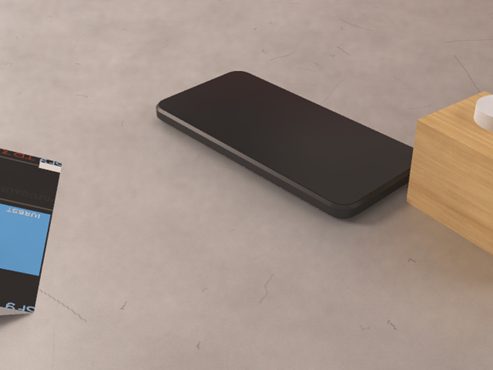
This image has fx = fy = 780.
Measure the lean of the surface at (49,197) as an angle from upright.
70°
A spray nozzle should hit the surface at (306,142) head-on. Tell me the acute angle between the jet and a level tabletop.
90°
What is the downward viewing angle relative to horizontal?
34°
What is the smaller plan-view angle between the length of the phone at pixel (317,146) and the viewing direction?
44°
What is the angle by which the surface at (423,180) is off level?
90°
